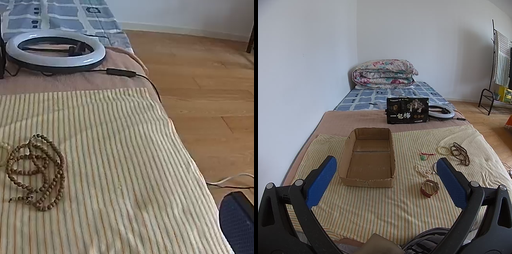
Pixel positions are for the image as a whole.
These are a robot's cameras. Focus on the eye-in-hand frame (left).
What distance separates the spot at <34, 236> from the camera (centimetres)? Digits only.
33.4
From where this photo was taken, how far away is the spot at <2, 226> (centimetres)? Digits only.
33.4
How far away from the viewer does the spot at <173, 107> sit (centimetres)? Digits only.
124.5
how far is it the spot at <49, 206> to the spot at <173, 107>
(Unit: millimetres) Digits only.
942
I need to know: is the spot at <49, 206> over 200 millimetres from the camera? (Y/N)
Y
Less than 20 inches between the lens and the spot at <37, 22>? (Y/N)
N
